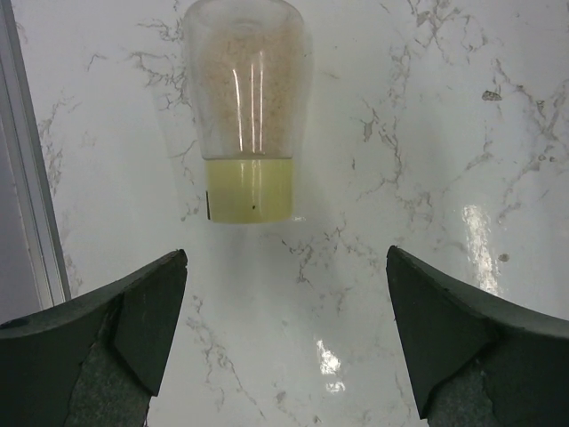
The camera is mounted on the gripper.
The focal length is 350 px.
Could you check which is nearer to the camera, pixel x=101, y=364 or pixel x=467, y=98?
Pixel x=101, y=364 is nearer the lens.
Could you check which is nearer to the camera, pixel x=384, y=149 or pixel x=441, y=314?
Pixel x=441, y=314 is nearer the lens.
Could you check which is nearer to the camera, pixel x=529, y=373 or pixel x=81, y=101?
Pixel x=529, y=373 is nearer the lens.
Estimate the distance between the camera and pixel x=341, y=136. In millimetres, please.
It's roughly 212 millimeters from the lens.
Pixel x=81, y=101 from pixel x=467, y=98, distance? In millimetres, please.
~246 millimeters
What is the distance between pixel x=441, y=314 and pixel x=341, y=136, measured point to point? In millimetres, please.
It comes to 139 millimeters.
